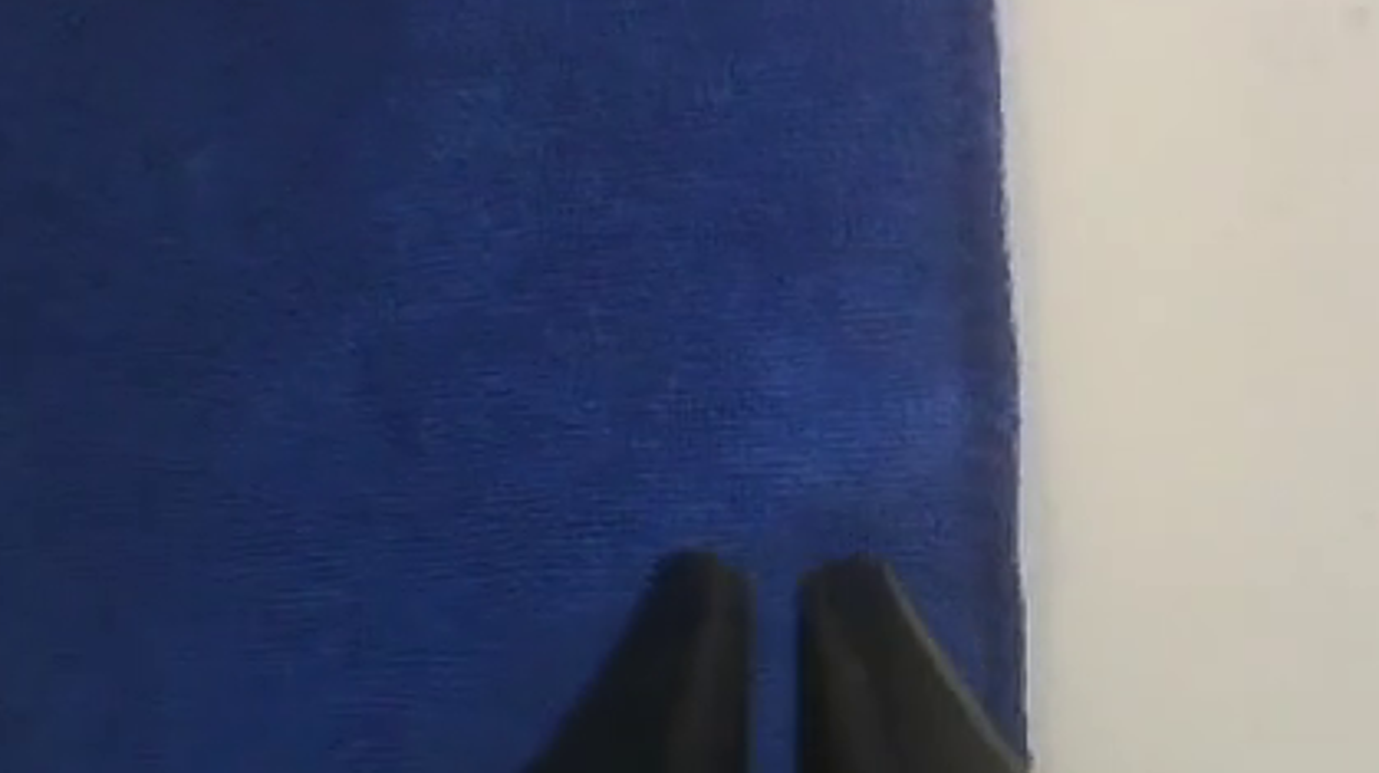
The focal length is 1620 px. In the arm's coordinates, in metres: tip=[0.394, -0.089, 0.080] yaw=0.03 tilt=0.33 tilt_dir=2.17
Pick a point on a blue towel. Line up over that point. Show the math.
Blue towel: at (357, 57)
Spot straight below the gripper: (859, 477)
Error right in the picture ≈ -0.064 m
Error up in the picture ≈ 0.048 m
Picture right, in the arm's axes = (cos(yaw), sin(yaw)) = (cos(0.03), sin(0.03)) = (1.000, 0.030)
Picture up, in the arm's axes = (-sin(yaw), cos(yaw)) = (-0.030, 1.000)
Move = error right × picture right + error up × picture up = -0.064 × (1.000, 0.030) + 0.048 × (-0.030, 1.000) = (-0.065, 0.046) m
Goal = tip + move = (0.394, -0.089) + (-0.065, 0.046) = (0.329, -0.043) m
Distance to move = √((-0.065)² + 0.046²) = 0.080 m
Lined up already (within 0.02 m)? 0.080 ≥ 0.02, so no
